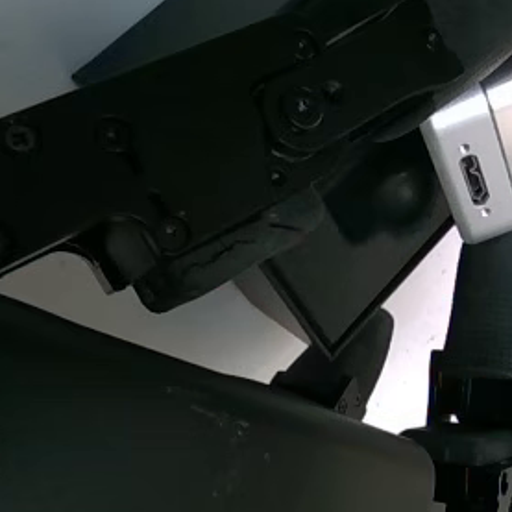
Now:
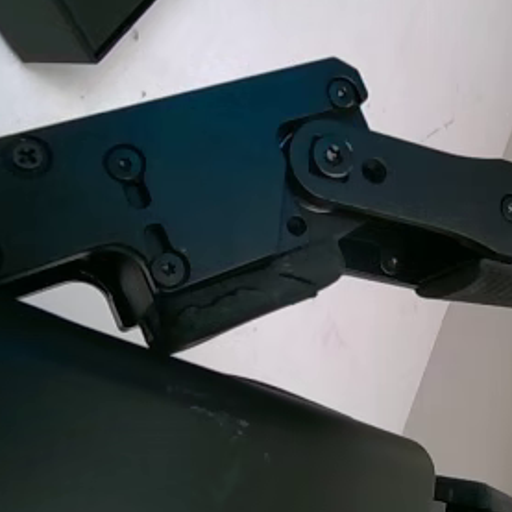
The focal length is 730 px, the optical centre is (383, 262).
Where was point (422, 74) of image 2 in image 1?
out of view
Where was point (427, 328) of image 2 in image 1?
out of view
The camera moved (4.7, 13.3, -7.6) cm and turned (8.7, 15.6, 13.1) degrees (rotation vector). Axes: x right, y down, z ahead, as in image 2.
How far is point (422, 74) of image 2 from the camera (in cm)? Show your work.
In image 1: out of view, so can't triangulate
Depth by eye ≈ 64.3 cm
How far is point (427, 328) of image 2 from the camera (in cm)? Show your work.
In image 1: out of view, so can't triangulate
Depth by eye ≈ 77.7 cm
